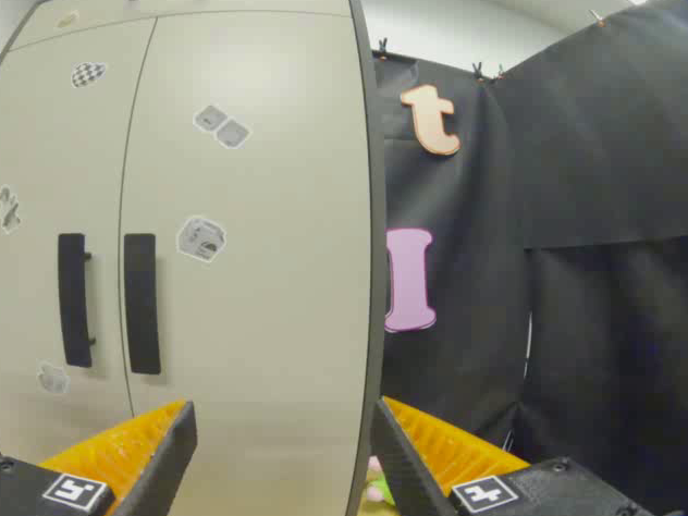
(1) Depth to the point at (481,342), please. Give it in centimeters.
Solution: 98.5 cm
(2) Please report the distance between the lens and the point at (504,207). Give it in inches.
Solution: 40.1 in
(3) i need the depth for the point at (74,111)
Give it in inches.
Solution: 11.0 in
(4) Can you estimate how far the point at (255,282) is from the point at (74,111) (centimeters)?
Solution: 31.6 cm
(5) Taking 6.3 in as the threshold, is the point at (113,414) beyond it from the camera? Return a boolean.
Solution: true
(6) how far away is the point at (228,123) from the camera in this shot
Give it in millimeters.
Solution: 323 mm
